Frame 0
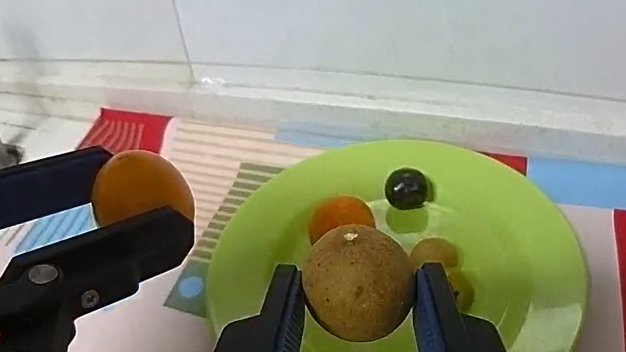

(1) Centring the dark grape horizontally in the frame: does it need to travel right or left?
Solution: Left.
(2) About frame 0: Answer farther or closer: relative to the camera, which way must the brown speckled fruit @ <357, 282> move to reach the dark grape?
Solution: Farther.
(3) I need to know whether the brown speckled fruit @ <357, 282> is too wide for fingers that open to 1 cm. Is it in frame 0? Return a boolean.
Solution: True
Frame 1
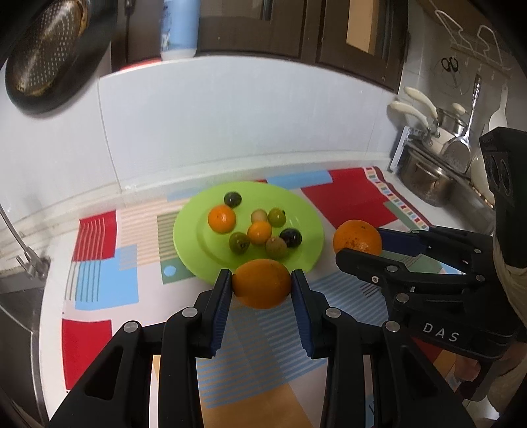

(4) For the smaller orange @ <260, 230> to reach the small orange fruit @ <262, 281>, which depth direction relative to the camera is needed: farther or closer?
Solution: Closer.
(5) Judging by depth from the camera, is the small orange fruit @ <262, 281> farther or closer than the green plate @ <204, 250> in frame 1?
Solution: Closer.
